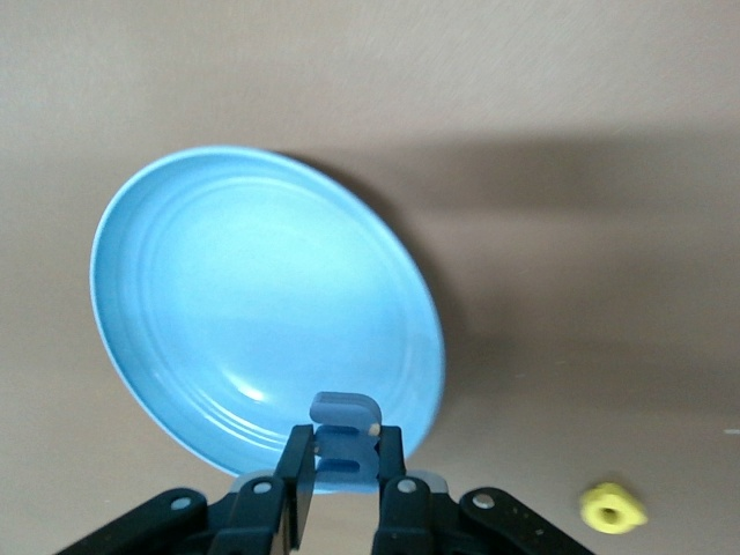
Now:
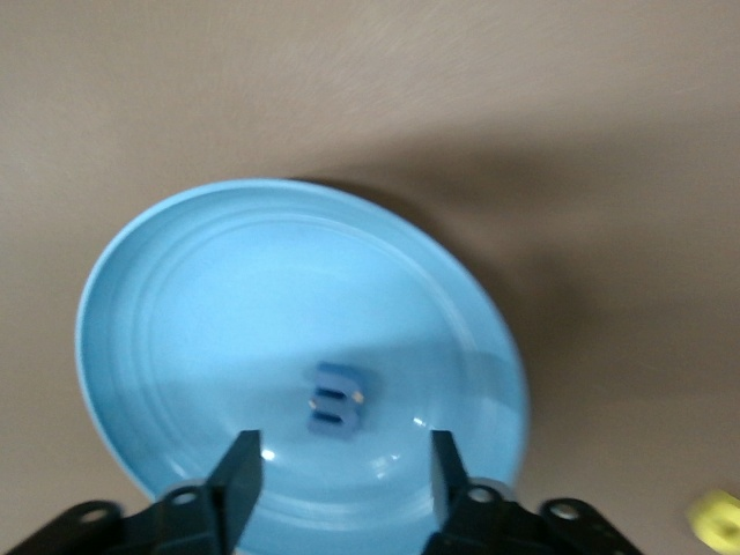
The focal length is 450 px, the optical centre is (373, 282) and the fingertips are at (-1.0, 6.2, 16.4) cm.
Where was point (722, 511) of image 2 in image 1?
[611, 500]
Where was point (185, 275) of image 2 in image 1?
[187, 219]
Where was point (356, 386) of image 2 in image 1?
[315, 337]
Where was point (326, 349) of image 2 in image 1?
[294, 298]
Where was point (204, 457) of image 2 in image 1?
[185, 378]
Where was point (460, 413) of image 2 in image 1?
[394, 384]
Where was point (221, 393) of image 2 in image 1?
[206, 325]
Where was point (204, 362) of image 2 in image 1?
[194, 295]
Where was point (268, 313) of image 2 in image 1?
[251, 262]
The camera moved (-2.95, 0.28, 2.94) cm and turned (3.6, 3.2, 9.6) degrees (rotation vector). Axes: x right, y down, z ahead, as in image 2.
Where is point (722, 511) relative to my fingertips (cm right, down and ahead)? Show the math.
Same point in image 1: (611, 500)
Lens distortion: small
With the camera's turn undone = (611, 500) rotated by (-3.6, -3.2, -9.6) degrees = (621, 487)
Shift in x = 621 − 722 = -101 px
Pixels from centre = 621 − 373 = 248 px
Depth = (focal length × move right − pixels from centre × move ahead) ÷ shift = (450 × (-2.95) − 248 × 2.94) ÷ (-101) = (-1327.5 − 729.12) ÷ (-101) = -2056.62 ÷ (-101) = 20.4 cm
Right of the camera ≈ 16.0 cm
Down from the camera ≈ 10.5 cm
Offset = (right, down, depth) − fingertips = (16.0, 10.5, 20.4) − (-1.0, 6.2, 16.4) = (17.0, 4.3, 4.0) cm
Between the fingers? no
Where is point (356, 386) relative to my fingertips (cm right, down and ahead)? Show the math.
Same point in image 1: (315, 337)
Lens distortion: small
With the camera's turn undone = (315, 337) rotated by (-3.6, -3.2, -9.6) degrees = (301, 378)
Shift in x = 301 − 356 = -55 px
Pixels from centre = 301 − 373 = -72 px
Depth = (focal length × move right − pixels from centre × move ahead) ÷ shift = (450 × (-2.95) − (-72) × 2.94) ÷ (-55) = (-1327.5 − (-211.68)) ÷ (-55) = -1115.82 ÷ (-55) = 20.3 cm
Right of the camera = (x − centre x) × depth ÷ focal length = (356 − 373) × 20.3 ÷ 450 = -0.8 cm
Down from the camera = (y − centre y) × depth ÷ focal length = (386 − 282) × 20.3 ÷ 450 = 4.7 cm
Offset = (right, down, depth) − fingertips = (-0.8, 4.7, 20.3) − (-1.0, 6.2, 16.4) = (0.2, -1.5, 3.9) cm
Between the fingers? no
